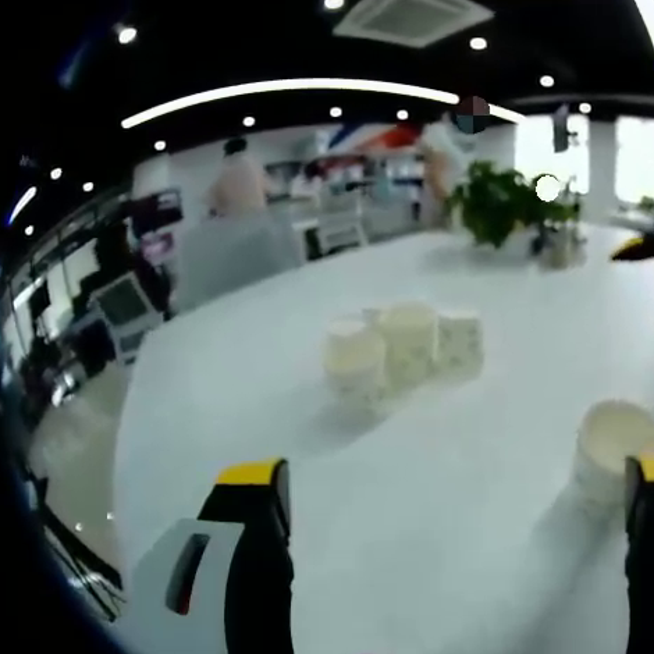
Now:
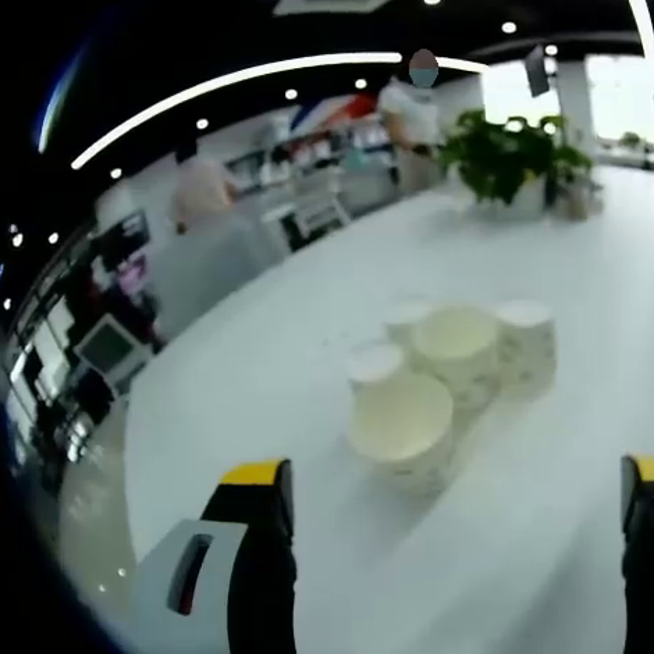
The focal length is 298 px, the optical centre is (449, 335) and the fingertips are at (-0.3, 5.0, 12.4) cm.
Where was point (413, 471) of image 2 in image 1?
[352, 391]
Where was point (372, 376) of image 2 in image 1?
[344, 333]
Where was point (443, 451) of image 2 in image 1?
[374, 383]
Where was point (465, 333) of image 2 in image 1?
[413, 319]
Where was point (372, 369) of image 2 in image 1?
[344, 329]
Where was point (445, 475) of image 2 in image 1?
[375, 408]
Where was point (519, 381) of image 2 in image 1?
[450, 365]
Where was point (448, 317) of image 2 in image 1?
[406, 308]
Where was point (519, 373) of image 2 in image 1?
[449, 357]
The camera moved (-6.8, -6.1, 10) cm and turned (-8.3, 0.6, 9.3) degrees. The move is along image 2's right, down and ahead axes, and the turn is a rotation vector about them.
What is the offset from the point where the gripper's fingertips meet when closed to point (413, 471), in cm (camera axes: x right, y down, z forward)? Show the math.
In image 1: (352, 391)
Lens distortion: small
Corrected for the turn = (352, 391) rotated by (8.3, -0.6, -9.3) degrees = (357, 362)
Shift in y = 362 - 471 = -109 px
Pixels from centre = 362 - 335 = 27 px
Depth = (focal length * move down - pixels from centre * move ahead) / shift = (298 * (-6.1) - 27 * 10) / (-109) = (-1817.8 - 270) / (-109) = -2087.8 / (-109) = 19.2 cm
Right of the camera: about -2.5 cm
Down from the camera: about 9.5 cm
From the fingertips = (right, down, depth) - fingertips = (-2.5, 9.5, 19.2) - (-0.3, 5.0, 12.4) = (-2.2, 4.5, 6.8) cm
If I closed now, would that point be between the fingertips? no
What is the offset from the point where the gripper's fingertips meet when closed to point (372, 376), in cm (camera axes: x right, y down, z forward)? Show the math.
In image 1: (344, 333)
Lens distortion: small
Corrected for the turn = (344, 333) rotated by (8.3, -0.6, -9.3) degrees = (337, 307)
Shift in y = 307 - 376 = -69 px
Pixels from centre = 307 - 335 = -28 px
Depth = (focal length * move down - pixels from centre * move ahead) / shift = (298 * (-6.1) - (-28) * 10) / (-69) = (-1817.8 - (-280)) / (-69) = -1537.8 / (-69) = 22.3 cm
Right of the camera: about -6.0 cm
Down from the camera: about 3.2 cm
From the fingertips = (right, down, depth) - fingertips = (-6.0, 3.2, 22.3) - (-0.3, 5.0, 12.4) = (-5.7, -1.8, 9.9) cm
If I closed now, would that point be between the fingertips? no
